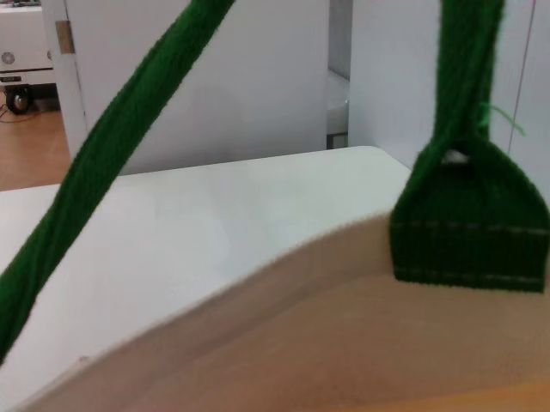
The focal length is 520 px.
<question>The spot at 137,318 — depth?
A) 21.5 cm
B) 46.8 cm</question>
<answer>B</answer>
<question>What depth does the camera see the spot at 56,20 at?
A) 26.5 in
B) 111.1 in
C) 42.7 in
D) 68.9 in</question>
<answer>A</answer>
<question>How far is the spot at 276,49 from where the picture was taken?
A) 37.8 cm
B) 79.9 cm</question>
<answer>B</answer>
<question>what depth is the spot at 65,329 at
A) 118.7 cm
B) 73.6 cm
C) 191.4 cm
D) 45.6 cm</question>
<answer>D</answer>
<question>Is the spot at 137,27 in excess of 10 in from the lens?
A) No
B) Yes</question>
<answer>B</answer>
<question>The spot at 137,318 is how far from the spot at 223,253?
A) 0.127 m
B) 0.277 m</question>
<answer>A</answer>
